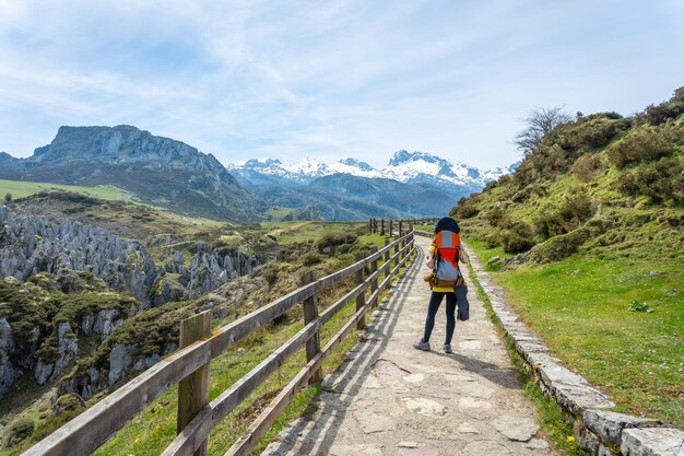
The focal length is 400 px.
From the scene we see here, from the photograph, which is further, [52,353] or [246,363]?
[52,353]

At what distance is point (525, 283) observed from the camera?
1482cm

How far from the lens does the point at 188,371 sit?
9.95ft

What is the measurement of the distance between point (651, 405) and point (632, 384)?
0.76 metres

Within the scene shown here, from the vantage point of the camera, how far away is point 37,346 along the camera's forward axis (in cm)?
7088

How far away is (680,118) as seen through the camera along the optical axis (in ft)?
78.6

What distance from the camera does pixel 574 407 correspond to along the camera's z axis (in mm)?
5031

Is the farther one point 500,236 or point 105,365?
point 105,365

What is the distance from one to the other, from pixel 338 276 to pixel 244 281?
3769 centimetres

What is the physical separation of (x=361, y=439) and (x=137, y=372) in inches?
1325

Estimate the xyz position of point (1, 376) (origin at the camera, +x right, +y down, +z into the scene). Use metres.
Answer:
(-53.01, 23.15, 62.75)

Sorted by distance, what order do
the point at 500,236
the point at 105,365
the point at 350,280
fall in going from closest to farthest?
the point at 350,280
the point at 500,236
the point at 105,365

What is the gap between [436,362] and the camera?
313 inches

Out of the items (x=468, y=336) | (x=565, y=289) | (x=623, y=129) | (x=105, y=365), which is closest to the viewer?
(x=468, y=336)

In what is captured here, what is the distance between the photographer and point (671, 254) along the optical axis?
1249 centimetres

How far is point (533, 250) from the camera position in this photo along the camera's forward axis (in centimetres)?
1823

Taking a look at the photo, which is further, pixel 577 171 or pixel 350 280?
pixel 577 171

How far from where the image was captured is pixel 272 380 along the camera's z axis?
7883mm

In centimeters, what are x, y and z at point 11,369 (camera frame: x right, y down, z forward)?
(-5328, 2272, 6494)

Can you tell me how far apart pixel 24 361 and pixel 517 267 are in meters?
81.0

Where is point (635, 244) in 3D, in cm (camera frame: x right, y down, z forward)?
(1028, 57, 1412)

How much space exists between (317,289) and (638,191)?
17.2 metres

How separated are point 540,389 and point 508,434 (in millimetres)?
1479
